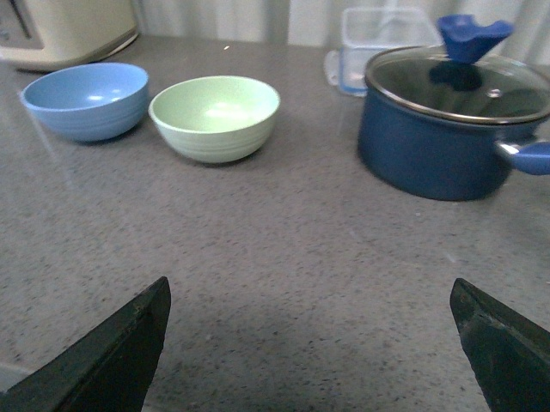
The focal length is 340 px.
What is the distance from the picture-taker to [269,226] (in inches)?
11.56

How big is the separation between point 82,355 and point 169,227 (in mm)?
232

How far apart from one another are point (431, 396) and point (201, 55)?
0.633m

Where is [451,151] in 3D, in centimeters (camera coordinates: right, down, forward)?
(14.4, -4.8, 27.9)

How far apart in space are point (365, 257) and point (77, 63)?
560mm

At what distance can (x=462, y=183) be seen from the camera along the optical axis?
299mm

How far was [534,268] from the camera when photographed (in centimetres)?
26.1

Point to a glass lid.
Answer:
(455,86)

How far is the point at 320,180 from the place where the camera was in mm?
342

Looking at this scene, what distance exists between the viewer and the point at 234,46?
66.4 centimetres

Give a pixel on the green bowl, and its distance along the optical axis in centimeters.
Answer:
[216, 117], 40.8 centimeters

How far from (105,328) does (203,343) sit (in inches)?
5.97

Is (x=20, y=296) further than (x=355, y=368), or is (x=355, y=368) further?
(x=20, y=296)

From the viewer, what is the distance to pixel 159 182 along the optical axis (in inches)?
13.45

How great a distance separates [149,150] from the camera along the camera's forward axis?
38.5cm

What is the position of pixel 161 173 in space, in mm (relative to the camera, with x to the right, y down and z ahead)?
(-117, -38, 351)

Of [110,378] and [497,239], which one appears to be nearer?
[110,378]

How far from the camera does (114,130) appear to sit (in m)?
0.372

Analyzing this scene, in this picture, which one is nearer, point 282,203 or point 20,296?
point 20,296
